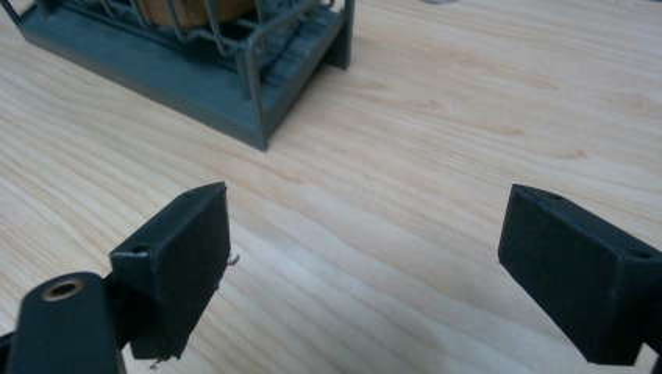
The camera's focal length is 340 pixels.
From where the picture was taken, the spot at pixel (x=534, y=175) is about 171mm away.
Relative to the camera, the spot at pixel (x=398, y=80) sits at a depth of 225mm.
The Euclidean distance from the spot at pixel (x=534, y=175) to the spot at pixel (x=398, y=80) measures 102mm.
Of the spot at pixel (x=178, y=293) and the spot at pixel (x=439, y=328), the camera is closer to the spot at pixel (x=178, y=293).
